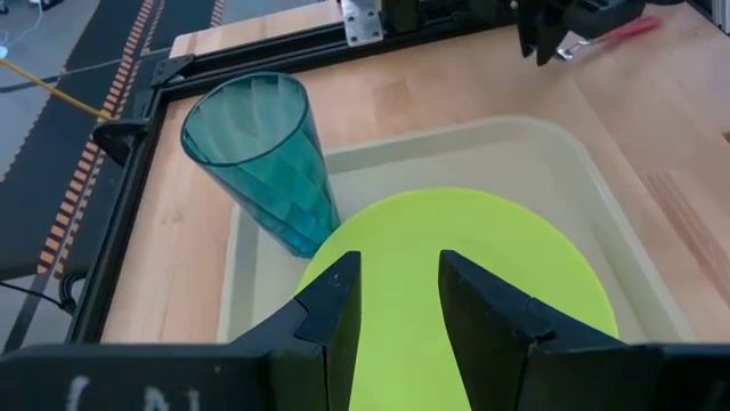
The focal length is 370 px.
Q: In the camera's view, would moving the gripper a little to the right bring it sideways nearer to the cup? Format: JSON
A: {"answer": "no"}
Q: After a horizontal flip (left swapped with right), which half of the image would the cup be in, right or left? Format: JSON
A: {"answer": "right"}
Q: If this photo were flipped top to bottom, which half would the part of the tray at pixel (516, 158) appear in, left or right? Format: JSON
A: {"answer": "right"}
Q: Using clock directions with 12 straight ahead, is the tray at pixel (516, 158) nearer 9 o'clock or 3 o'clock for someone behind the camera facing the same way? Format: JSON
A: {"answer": "3 o'clock"}
